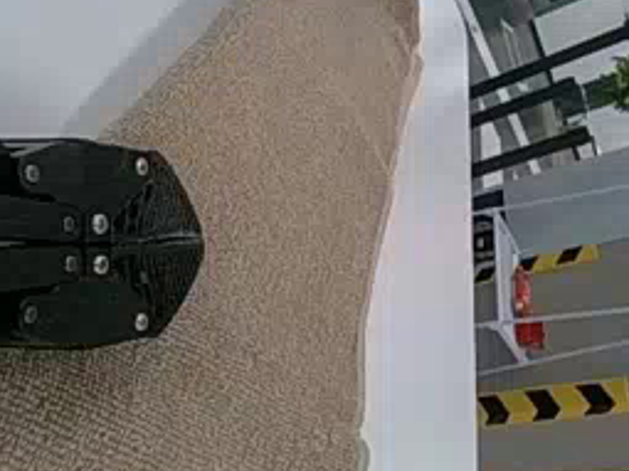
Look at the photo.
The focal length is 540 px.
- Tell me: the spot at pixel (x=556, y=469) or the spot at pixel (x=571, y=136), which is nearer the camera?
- The spot at pixel (x=571, y=136).
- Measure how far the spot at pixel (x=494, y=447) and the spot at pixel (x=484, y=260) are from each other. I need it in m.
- About 0.84 metres.
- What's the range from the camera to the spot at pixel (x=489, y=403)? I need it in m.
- It's about 2.02 metres away.
